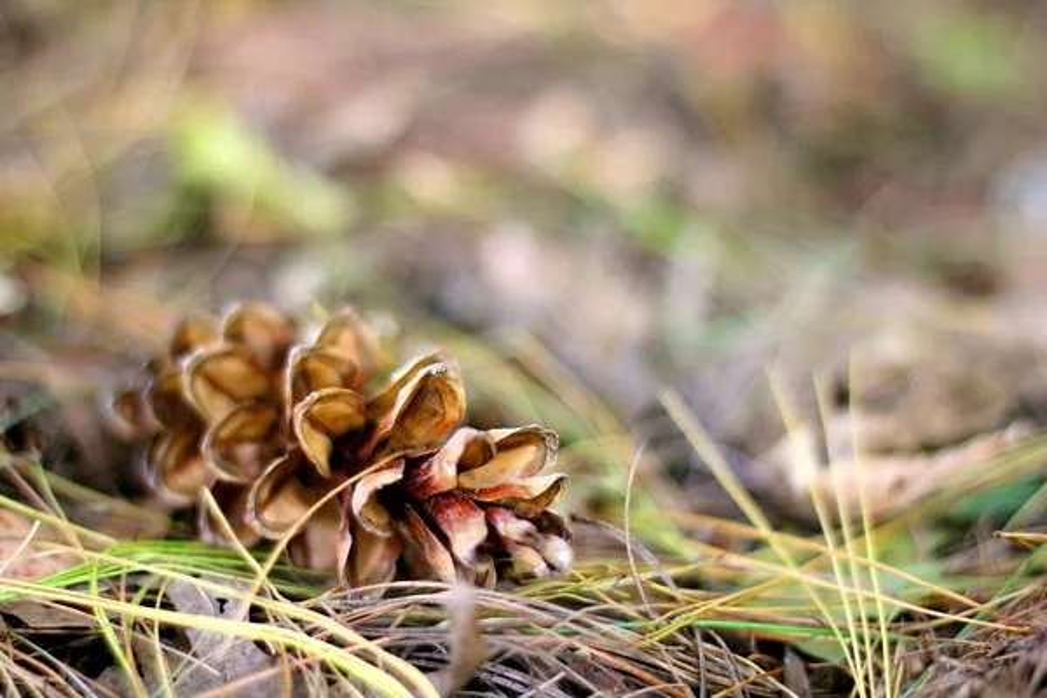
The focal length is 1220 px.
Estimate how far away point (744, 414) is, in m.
0.272
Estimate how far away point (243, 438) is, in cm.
21.5
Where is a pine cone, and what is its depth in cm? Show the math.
Location: (341, 437)
Endpoints: (149, 381), (567, 534)
Apparent size = sqrt((567 - 149)**2 + (534 - 381)**2) = 445 px
True size ~ 7.5 cm
Depth = focal length * true size / apparent size = 1220 * 7.5 / 445 = 20.6 cm
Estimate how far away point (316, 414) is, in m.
0.203
